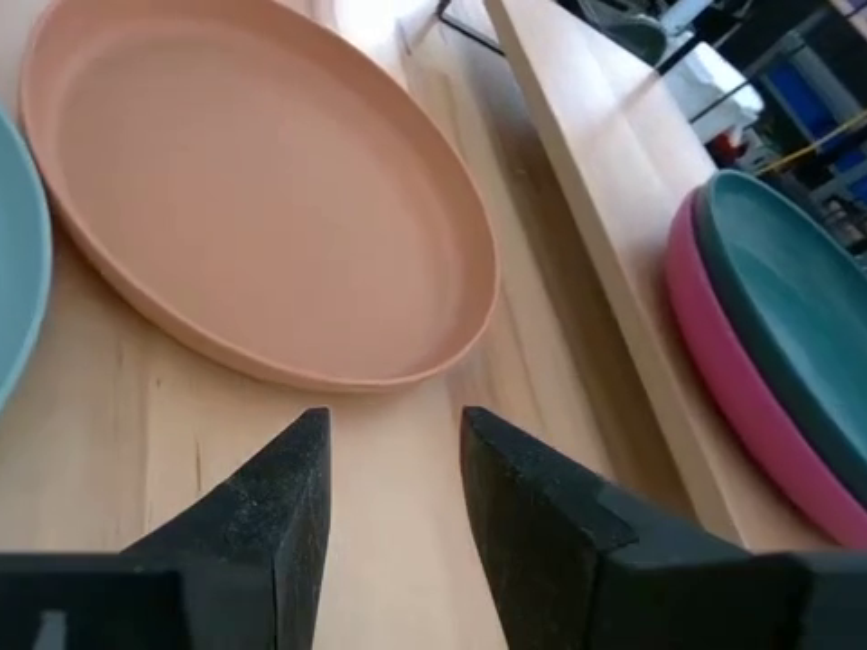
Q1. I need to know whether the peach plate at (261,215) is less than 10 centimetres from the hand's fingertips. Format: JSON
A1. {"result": false}

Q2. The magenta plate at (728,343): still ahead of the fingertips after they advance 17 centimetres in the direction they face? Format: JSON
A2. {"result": false}

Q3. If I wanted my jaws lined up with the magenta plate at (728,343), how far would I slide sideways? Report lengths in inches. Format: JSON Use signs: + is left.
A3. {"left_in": -4.8}

